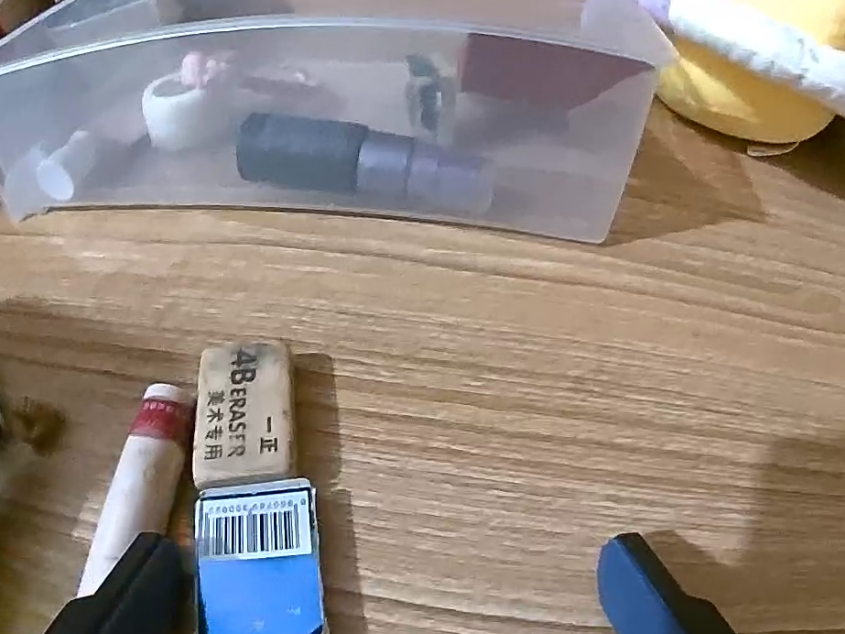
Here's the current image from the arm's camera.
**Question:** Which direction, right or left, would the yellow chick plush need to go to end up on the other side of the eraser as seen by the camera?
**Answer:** left

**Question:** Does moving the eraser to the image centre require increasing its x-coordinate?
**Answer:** yes

